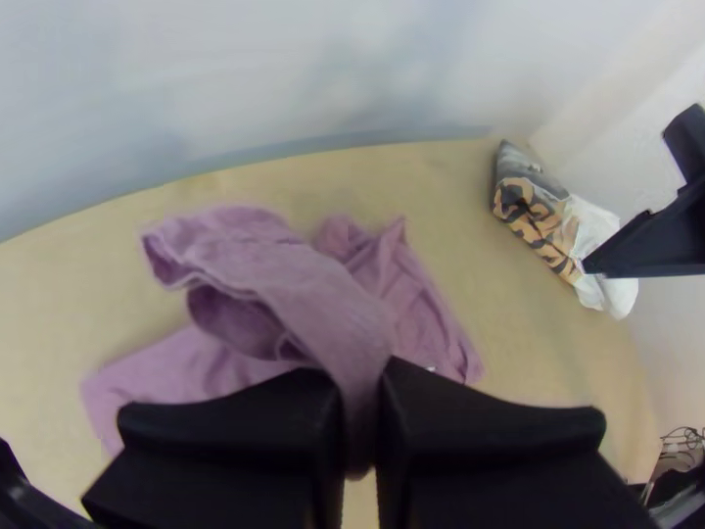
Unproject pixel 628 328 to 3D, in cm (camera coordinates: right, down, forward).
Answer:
(54.2, 12.4, 49.3)

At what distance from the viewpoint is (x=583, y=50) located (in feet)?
1.559

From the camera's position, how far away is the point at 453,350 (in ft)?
1.004

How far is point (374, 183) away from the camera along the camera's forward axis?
0.378m

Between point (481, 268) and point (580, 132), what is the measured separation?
915mm

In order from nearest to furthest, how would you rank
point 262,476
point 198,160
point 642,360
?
point 262,476 < point 198,160 < point 642,360

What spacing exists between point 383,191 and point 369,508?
0.325 meters

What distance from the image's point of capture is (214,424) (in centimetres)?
4.1

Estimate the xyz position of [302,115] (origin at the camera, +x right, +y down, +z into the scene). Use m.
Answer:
(-0.057, -0.168, 0.352)

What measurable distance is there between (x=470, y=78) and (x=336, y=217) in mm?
329

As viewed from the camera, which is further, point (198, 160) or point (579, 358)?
point (579, 358)

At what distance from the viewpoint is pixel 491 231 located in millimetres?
422

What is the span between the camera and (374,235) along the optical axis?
0.335 m

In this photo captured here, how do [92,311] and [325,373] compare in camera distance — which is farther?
[92,311]

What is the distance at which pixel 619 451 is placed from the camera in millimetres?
366

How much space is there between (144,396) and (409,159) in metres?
0.393

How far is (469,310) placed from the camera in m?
0.354

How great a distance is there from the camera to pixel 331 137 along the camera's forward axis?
16.30 inches

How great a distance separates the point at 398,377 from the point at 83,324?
0.269 m

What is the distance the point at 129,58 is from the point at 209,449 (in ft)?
0.913

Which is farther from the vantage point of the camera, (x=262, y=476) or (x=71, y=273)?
(x=71, y=273)

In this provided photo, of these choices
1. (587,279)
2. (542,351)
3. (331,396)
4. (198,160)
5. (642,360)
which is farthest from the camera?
(642,360)

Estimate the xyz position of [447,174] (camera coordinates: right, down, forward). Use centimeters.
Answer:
(12.9, -12.2, 43.6)
